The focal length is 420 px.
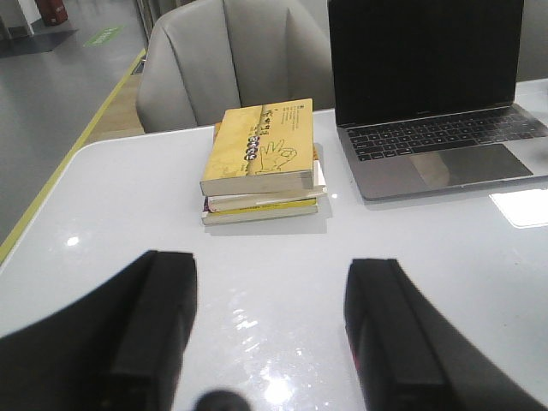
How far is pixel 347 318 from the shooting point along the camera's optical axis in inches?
4.41

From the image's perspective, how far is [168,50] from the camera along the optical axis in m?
0.966

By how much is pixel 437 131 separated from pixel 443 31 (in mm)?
156

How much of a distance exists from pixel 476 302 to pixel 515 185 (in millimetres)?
211

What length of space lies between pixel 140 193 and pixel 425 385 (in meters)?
0.618

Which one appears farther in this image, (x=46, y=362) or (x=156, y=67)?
(x=156, y=67)

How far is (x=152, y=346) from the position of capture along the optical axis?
7.9cm

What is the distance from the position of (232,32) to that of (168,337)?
1015 millimetres

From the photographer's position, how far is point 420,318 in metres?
0.087

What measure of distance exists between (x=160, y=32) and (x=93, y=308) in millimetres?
989

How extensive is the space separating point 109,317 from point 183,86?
970 millimetres

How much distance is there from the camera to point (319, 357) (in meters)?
0.383

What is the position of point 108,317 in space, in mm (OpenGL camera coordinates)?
(-31, -25, -79)

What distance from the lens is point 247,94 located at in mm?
1073

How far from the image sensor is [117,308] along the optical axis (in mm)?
83

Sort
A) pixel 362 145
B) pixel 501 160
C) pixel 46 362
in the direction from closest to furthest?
1. pixel 46 362
2. pixel 501 160
3. pixel 362 145

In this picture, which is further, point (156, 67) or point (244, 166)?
point (156, 67)

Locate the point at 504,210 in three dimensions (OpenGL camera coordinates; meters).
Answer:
(0.278, -0.029, -0.512)

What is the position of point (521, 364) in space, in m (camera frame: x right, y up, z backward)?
(0.208, -0.150, -0.356)

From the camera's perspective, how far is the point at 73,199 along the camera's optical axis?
649 millimetres

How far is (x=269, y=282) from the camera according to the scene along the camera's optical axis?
465 mm

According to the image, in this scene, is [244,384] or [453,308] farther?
[453,308]

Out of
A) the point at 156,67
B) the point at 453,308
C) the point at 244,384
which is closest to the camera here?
the point at 244,384
